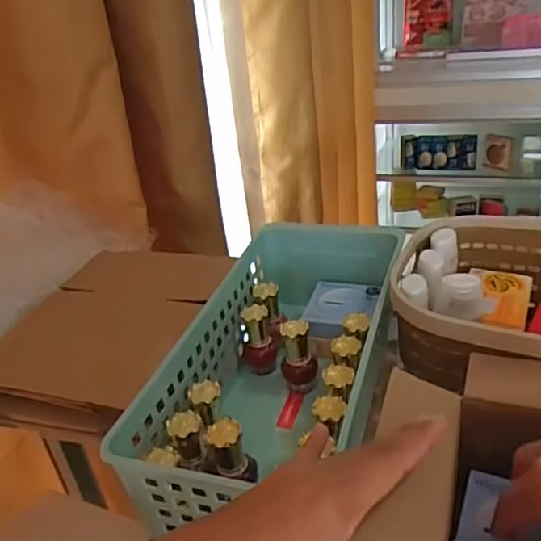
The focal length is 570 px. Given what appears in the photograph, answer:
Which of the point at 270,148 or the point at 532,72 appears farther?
the point at 532,72

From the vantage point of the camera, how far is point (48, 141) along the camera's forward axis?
0.642 m

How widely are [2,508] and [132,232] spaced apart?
15.99 inches

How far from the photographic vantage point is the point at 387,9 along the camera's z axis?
5.940 feet

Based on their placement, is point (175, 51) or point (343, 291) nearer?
point (343, 291)

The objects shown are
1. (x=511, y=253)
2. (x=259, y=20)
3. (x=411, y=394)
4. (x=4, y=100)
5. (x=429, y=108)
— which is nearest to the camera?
(x=411, y=394)

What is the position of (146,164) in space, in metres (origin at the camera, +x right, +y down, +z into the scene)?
(-0.156, -0.133, 0.712)

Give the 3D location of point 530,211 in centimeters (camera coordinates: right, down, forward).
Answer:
(77.0, -17.5, 167.4)

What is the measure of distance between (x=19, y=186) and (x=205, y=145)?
9.21 inches

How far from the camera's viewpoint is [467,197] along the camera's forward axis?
70.25 inches

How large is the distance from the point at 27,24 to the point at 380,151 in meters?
1.627

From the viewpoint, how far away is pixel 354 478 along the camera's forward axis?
9.11 inches

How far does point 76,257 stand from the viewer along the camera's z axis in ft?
2.096

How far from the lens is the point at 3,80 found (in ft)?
1.961

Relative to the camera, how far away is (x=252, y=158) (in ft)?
3.567

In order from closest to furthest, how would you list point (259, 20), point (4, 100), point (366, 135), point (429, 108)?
1. point (4, 100)
2. point (259, 20)
3. point (366, 135)
4. point (429, 108)

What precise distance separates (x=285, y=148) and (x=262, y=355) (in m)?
0.652

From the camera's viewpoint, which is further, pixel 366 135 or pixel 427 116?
pixel 427 116

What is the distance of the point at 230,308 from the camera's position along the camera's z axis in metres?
0.468

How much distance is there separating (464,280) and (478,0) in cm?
172.6

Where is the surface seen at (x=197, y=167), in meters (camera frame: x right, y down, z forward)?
(-0.093, -0.130, 0.717)

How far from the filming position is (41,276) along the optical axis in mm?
596

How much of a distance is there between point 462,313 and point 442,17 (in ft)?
5.264
